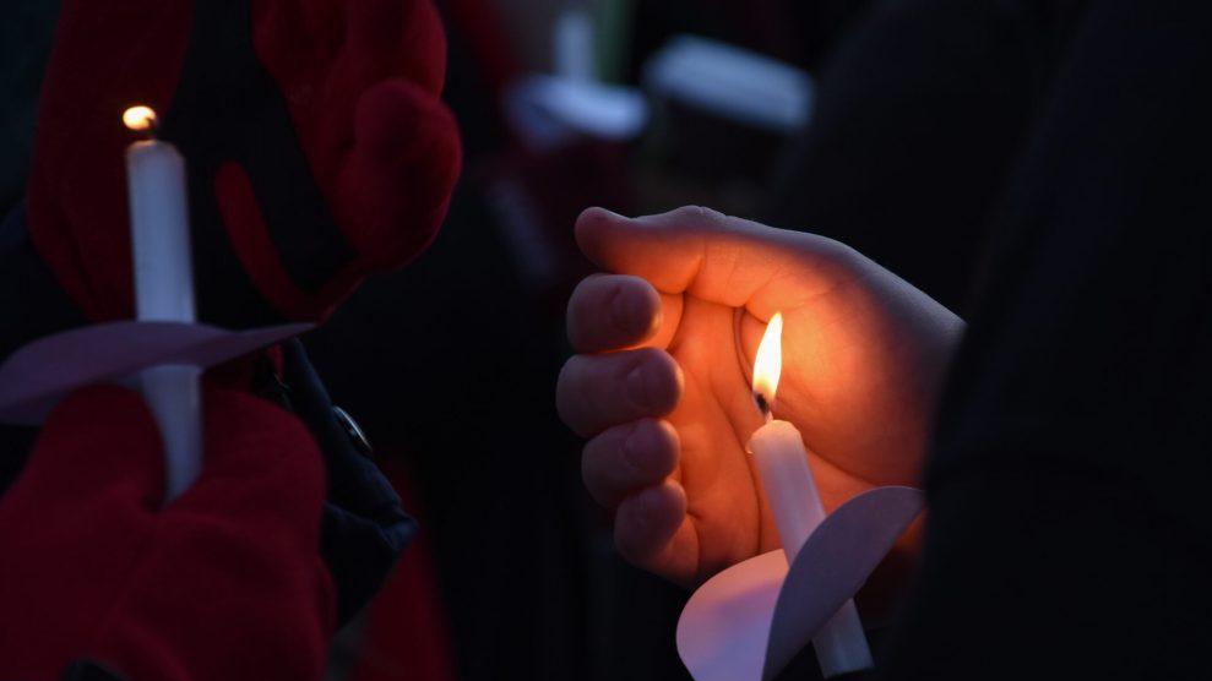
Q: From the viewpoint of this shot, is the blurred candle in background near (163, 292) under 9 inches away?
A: nope
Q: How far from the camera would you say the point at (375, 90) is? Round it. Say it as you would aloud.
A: seventeen inches
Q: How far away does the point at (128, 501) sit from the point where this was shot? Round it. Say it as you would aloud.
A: seventeen inches
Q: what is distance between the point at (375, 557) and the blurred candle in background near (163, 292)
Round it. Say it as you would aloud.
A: three inches
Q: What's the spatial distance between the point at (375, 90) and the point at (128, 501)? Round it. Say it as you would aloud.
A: four inches
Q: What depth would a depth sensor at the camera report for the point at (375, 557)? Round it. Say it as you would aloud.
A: nineteen inches
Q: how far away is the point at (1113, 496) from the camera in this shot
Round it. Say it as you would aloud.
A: fourteen inches
